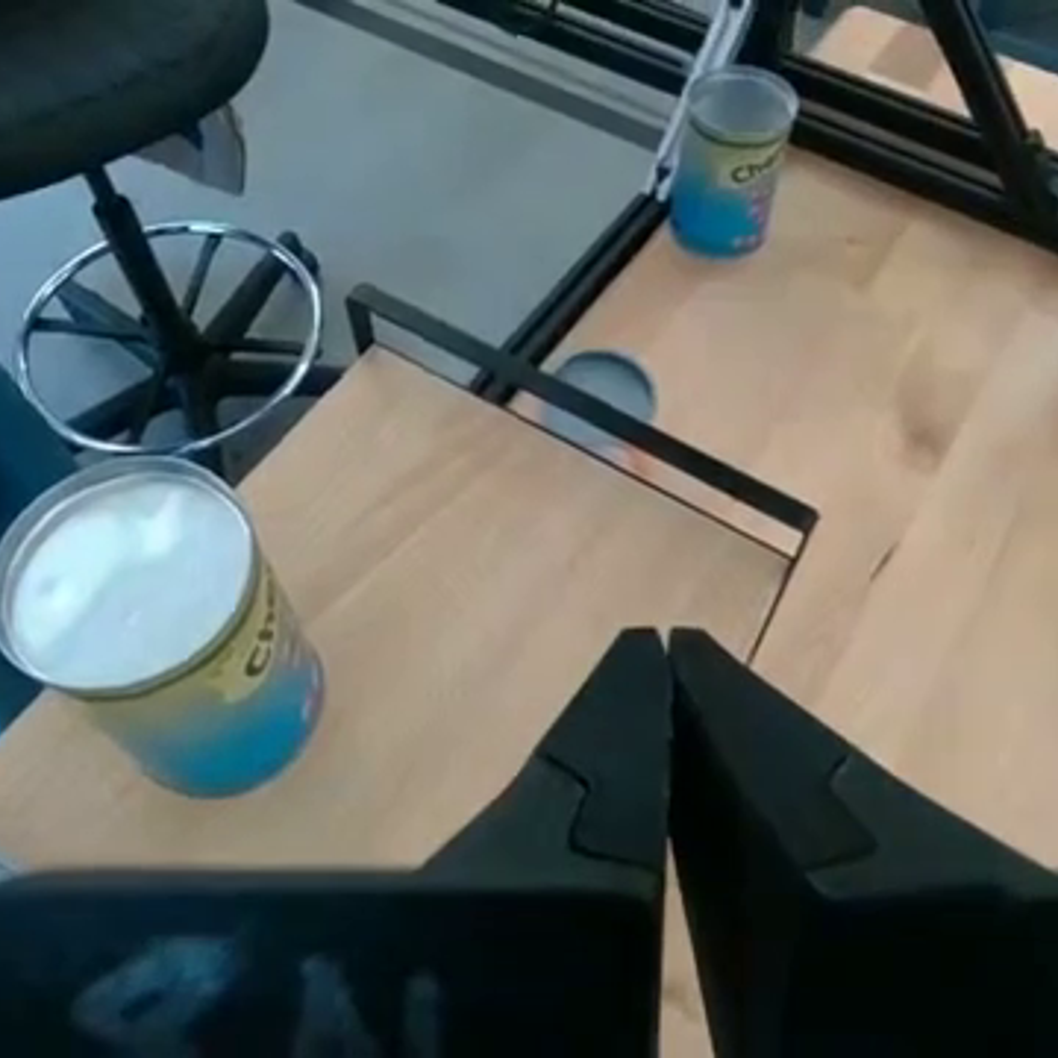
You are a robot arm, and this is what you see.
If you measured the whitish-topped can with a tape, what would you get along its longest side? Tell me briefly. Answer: It's about 109 mm long.
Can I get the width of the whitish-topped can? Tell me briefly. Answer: It measures about 62 mm.
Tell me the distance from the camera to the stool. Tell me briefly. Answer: That's 1358 mm.
